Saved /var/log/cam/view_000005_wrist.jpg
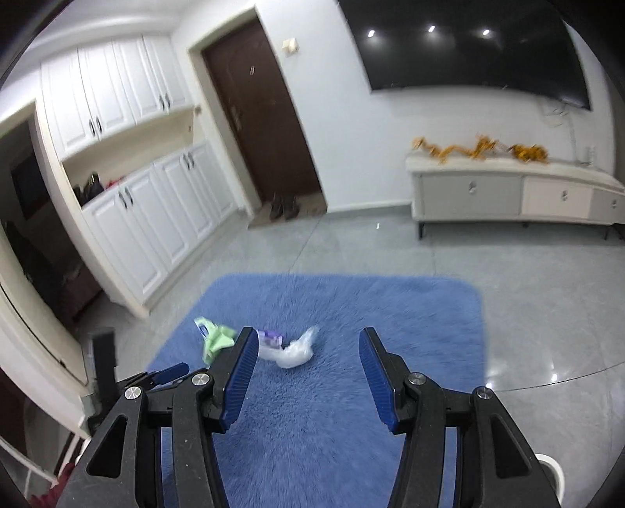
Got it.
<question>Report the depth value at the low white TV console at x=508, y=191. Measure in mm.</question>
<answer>858 mm</answer>
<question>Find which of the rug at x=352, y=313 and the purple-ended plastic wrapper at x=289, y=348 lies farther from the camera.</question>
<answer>the rug</answer>
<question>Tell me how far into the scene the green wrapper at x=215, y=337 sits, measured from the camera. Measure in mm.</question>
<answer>379 mm</answer>
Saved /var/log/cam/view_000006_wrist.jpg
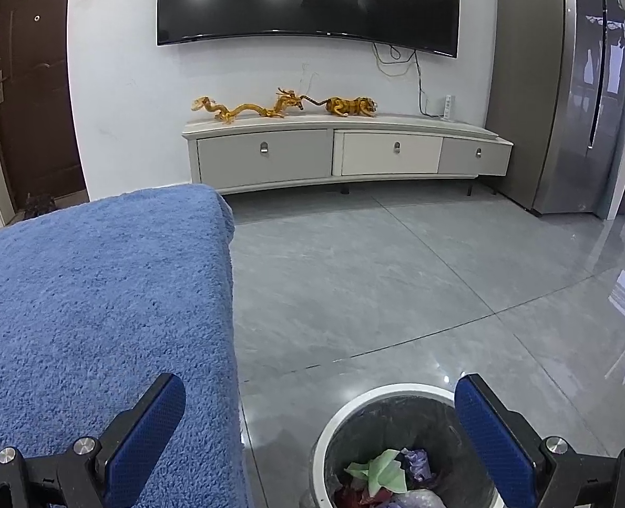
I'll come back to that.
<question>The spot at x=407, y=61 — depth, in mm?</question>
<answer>1528 mm</answer>
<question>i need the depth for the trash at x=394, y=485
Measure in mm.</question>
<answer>389 mm</answer>
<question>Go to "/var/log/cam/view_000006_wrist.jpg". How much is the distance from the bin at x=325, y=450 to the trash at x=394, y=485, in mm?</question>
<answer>178 mm</answer>
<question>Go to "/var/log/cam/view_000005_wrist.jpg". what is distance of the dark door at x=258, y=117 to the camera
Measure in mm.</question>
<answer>1910 mm</answer>
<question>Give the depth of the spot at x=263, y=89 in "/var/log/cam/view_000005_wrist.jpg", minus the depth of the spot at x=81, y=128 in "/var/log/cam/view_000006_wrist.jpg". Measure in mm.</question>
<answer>485 mm</answer>
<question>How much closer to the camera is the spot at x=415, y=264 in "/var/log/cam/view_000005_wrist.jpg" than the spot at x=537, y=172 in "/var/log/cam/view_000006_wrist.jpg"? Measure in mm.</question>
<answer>446 mm</answer>
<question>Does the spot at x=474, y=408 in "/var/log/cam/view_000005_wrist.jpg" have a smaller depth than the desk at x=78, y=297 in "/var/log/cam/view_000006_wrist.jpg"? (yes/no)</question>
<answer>yes</answer>
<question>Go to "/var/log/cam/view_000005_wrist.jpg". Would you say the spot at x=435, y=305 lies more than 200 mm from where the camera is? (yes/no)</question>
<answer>yes</answer>
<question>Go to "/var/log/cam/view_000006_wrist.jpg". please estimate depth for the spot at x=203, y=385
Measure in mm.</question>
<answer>177 mm</answer>
